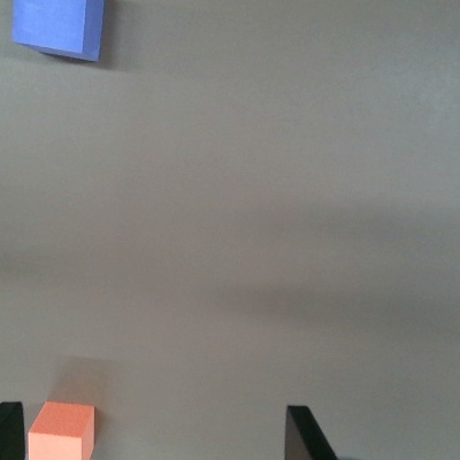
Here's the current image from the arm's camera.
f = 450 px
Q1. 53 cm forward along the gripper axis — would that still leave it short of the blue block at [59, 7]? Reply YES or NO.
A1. NO.

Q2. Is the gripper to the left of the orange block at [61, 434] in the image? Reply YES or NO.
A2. NO.

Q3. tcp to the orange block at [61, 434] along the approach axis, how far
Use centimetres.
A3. 31.2 cm.

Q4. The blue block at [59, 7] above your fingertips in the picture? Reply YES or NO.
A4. YES.

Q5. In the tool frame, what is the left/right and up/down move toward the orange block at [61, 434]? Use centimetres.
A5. Left: 12.7 cm and down: 18.1 cm.

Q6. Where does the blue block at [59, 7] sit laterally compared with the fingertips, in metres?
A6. Left: 0.093 m.

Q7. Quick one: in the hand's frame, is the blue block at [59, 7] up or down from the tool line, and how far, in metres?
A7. Up: 0.235 m.

